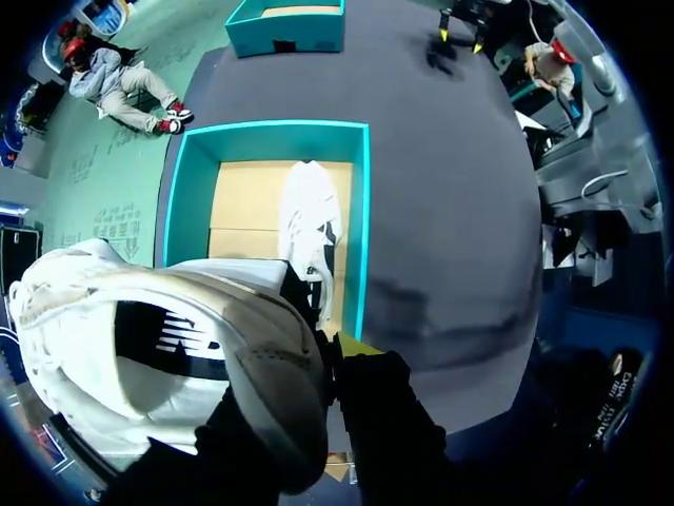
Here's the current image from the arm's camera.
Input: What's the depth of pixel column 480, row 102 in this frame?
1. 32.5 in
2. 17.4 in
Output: 2.
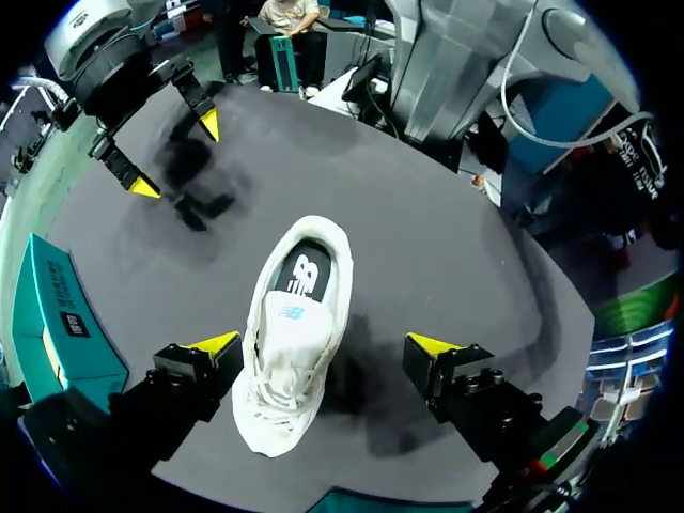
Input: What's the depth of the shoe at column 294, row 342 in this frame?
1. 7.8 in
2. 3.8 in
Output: 1.
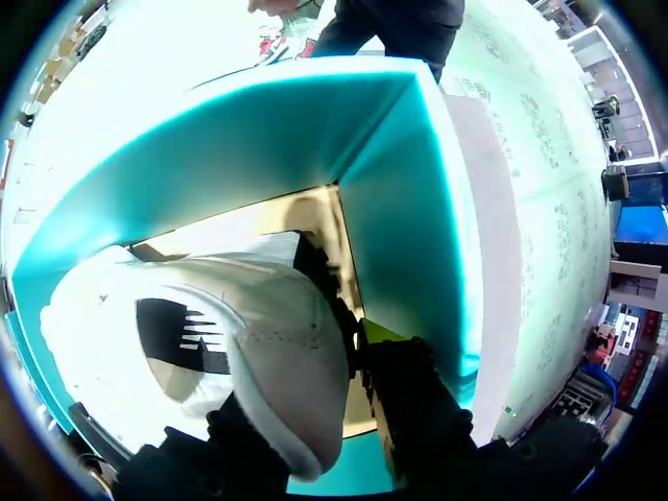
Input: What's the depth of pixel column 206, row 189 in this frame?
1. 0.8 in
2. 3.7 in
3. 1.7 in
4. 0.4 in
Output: 2.
